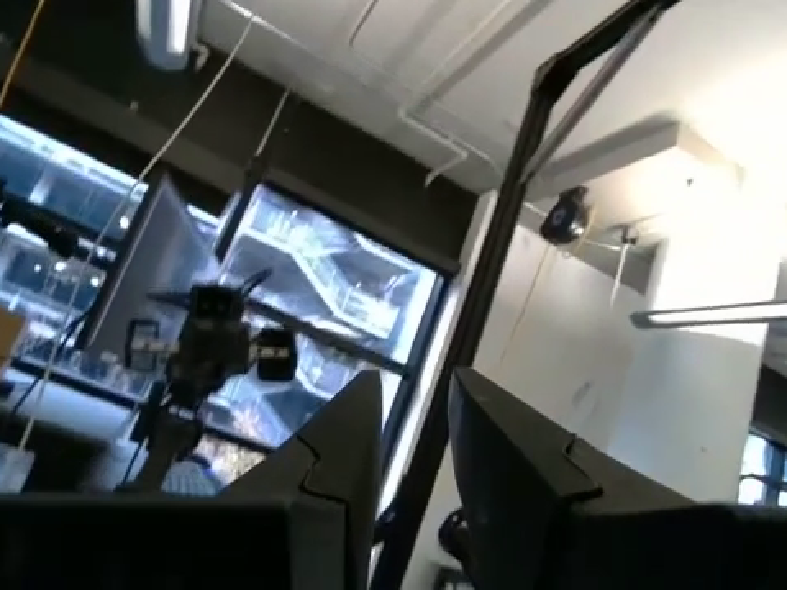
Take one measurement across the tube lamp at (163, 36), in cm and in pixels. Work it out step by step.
Physical span ≈ 26.5 cm
Opposite edges: (136, 36), (195, 36)
Apparent span = 195 - 136 = 59 px
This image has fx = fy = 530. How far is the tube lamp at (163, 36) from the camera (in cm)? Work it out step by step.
Depth = focal length * physical span / apparent span = 530 * 26.5 / 59 = 238.1 cm
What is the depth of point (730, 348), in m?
2.79
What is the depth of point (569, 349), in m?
3.46
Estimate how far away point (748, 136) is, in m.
2.41
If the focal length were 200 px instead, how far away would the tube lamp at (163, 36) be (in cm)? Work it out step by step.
Depth = focal length * physical span / apparent span = 200 * 26.5 / 59 = 89.8 cm
